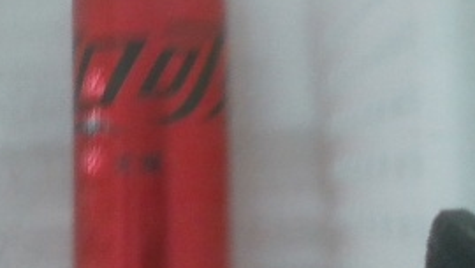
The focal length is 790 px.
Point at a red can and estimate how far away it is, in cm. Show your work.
Location: (150, 53)
Edge pixels: (74, 171), (227, 171)
Apparent size = 227 - 74 = 153 px
True size ≈ 4.8 cm
Distance = focal length * true size / apparent size = 790 * 4.8 / 153 = 24.8 cm
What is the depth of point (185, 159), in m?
0.241
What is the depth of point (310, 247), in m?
0.298
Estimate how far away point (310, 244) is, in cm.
29.8
